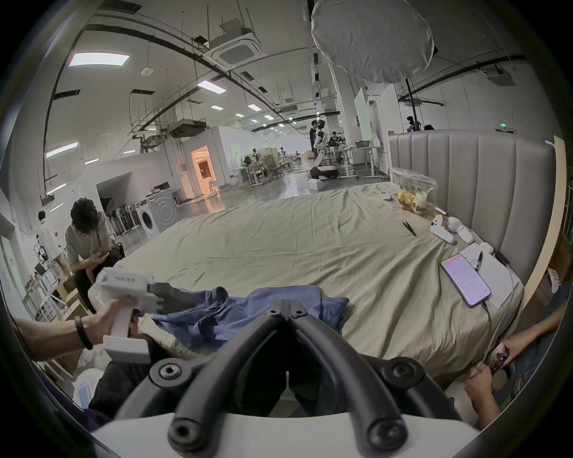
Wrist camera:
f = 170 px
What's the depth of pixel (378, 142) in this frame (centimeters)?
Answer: Roughly 302.3 centimeters.
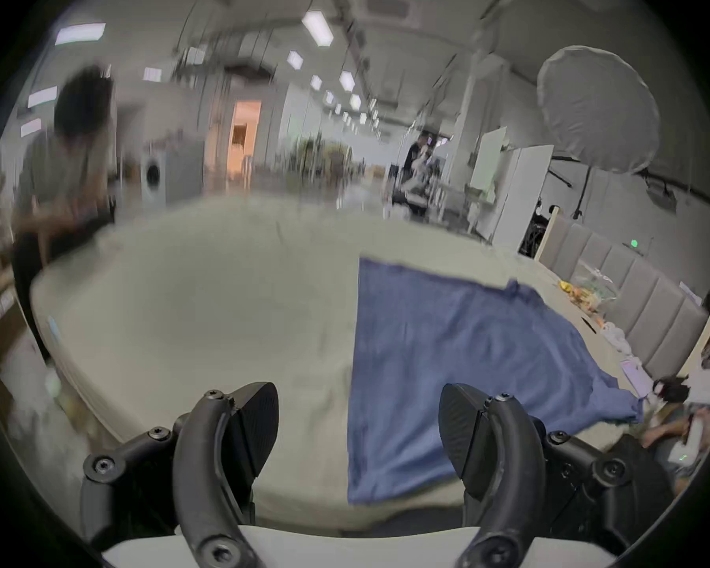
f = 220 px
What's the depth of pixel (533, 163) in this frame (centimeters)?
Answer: Roughly 218.8 centimeters.
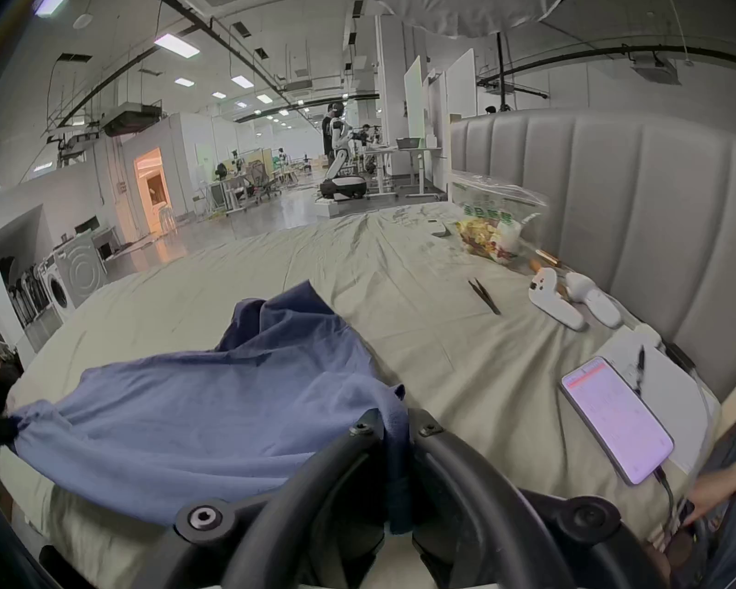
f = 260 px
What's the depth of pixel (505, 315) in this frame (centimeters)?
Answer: Roughly 36.7 centimeters.
